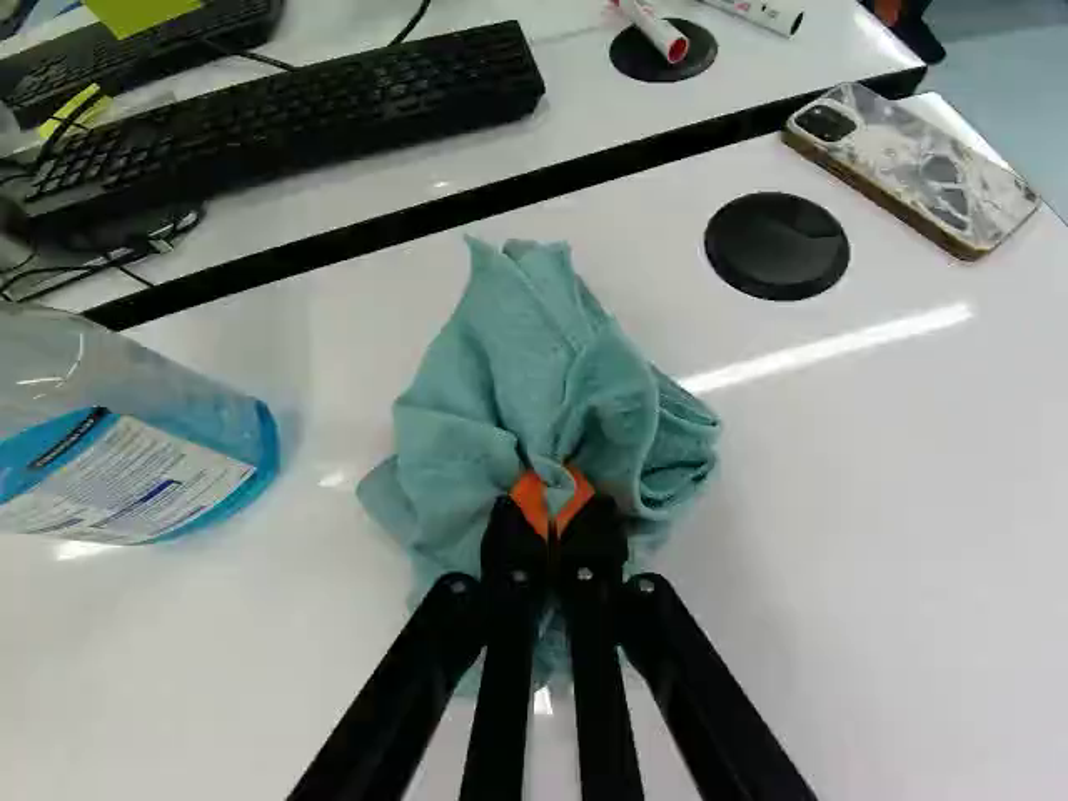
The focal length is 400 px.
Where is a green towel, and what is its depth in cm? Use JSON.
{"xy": [531, 379], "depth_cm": 15.2}
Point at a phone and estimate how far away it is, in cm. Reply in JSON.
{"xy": [903, 162], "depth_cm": 26.6}
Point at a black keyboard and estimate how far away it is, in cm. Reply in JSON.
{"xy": [351, 107], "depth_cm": 30.5}
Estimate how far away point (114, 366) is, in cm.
15.4
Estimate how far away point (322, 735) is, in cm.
18.6
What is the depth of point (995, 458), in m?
0.20
